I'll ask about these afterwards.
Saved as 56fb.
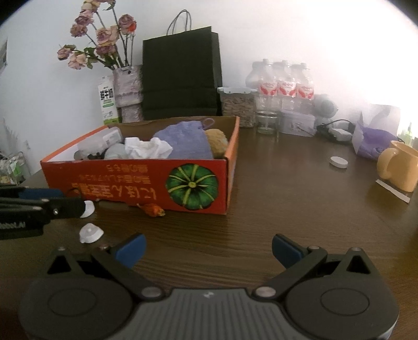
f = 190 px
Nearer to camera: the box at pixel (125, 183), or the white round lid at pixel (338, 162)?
the box
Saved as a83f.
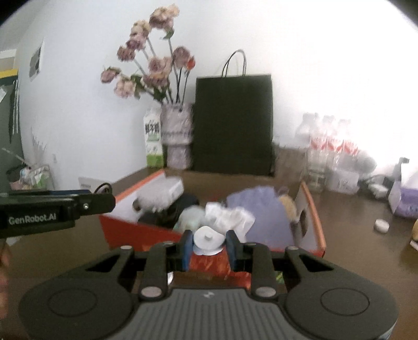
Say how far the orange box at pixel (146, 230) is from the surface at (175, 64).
approximately 51.4 centimetres
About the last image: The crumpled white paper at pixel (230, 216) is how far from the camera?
approximately 28.9 centimetres
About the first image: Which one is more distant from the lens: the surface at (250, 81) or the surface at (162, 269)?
the surface at (250, 81)
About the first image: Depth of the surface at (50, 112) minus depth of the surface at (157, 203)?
approximately 62.0 centimetres
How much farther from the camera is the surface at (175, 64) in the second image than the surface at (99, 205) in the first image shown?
24.9 centimetres
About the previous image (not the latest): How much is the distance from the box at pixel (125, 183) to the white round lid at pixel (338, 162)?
approximately 39.0 centimetres
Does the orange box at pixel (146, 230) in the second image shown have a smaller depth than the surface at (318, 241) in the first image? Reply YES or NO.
NO
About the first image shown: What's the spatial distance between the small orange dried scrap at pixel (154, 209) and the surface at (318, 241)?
approximately 19.3 centimetres
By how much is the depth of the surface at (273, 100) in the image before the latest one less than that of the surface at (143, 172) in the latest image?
15.2 centimetres
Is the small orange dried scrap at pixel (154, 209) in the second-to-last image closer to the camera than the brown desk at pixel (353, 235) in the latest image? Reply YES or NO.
YES
